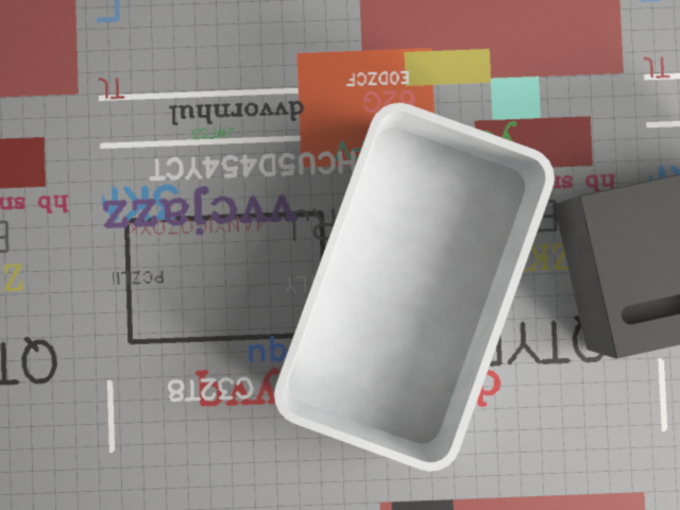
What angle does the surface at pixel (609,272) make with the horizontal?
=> 0 deg
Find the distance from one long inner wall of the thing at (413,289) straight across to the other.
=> 7.3 centimeters
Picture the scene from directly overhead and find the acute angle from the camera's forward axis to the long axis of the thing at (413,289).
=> 19 deg
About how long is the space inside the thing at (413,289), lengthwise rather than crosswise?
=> 13.3 centimeters
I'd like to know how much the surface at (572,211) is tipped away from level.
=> 90 deg
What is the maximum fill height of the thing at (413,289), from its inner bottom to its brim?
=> 3.2 centimeters
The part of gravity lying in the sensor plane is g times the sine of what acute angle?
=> 2 deg
